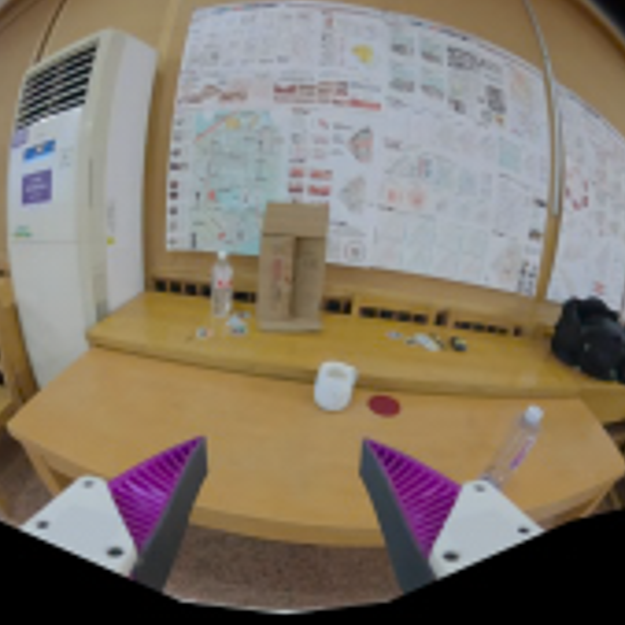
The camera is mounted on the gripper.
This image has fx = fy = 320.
(1) Find the distance between the wooden bench table @ (168, 345) and the camera.
Solution: 0.869m
(2) Judge whether the white cup @ (334, 386) lies more than 1m away from the camera. Yes or no?
Solution: no
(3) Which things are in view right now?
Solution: A white cup, a red disc, two clear bottles, a cardboard box, an air conditioner, posters and a black bag-like object.
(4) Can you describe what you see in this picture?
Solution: I see a wooden desk with various items on it, in front of a wall covered with large printed posters, with my two gripper fingers in the foreground.
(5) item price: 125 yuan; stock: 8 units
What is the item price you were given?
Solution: 125 yuan
